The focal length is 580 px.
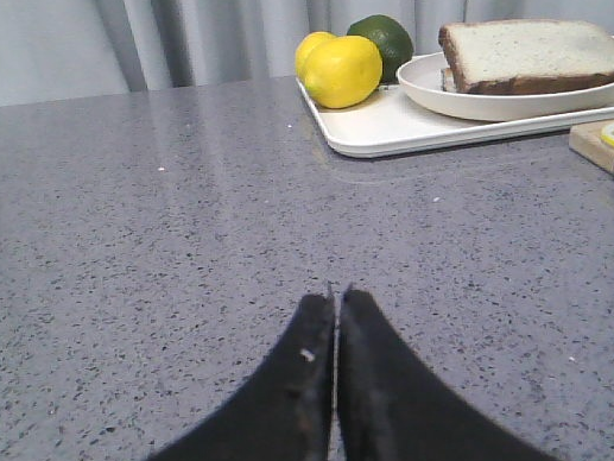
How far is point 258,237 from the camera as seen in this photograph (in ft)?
1.080

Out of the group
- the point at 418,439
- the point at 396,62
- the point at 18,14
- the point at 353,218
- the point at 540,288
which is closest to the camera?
the point at 418,439

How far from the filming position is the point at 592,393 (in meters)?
0.203

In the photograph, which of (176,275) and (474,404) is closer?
(474,404)

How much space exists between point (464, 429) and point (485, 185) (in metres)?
0.304

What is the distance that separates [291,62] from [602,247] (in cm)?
49.7

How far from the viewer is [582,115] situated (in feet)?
1.392

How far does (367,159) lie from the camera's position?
418 millimetres

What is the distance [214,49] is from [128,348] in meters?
0.519

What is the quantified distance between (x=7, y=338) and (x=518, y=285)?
0.230 m

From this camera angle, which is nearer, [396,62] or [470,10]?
[396,62]

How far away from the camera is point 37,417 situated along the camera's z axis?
8.91 inches

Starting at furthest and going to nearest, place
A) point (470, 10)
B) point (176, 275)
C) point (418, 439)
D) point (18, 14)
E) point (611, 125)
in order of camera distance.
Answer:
point (470, 10) > point (18, 14) > point (611, 125) > point (176, 275) > point (418, 439)

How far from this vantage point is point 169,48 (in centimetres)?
69.8

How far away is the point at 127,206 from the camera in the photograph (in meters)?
0.391

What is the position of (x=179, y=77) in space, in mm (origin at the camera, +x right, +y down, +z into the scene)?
(-156, -188, 715)

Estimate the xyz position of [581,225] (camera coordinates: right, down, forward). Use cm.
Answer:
(14.3, -0.3, 29.9)

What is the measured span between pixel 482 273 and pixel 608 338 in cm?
6.0

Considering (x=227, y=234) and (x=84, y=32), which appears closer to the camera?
(x=227, y=234)

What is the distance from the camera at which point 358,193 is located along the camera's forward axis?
367 mm

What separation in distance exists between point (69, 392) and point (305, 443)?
0.191 m

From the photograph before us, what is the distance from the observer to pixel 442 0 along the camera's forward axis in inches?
26.80

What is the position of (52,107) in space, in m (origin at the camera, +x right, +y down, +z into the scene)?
(-0.280, -0.136, 0.652)
